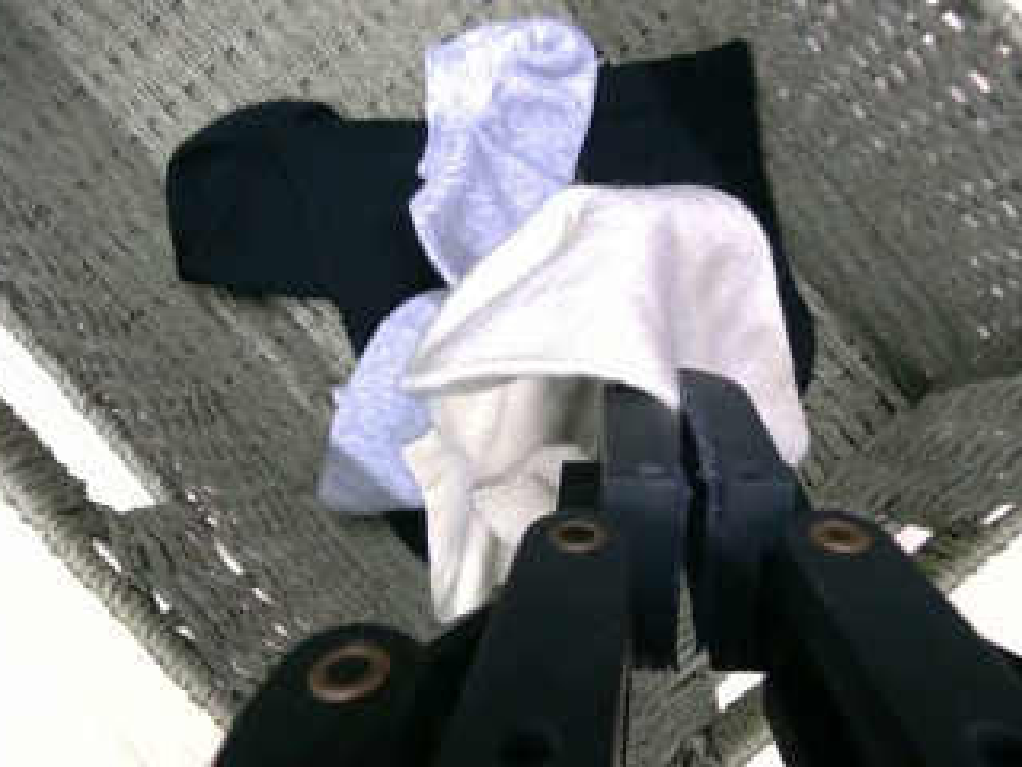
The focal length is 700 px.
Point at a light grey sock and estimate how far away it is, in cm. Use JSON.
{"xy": [509, 75], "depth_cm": 25.3}
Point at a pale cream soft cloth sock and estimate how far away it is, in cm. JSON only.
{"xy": [624, 295], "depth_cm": 12.7}
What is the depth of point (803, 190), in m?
0.28
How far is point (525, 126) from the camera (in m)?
0.26
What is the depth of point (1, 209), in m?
0.25
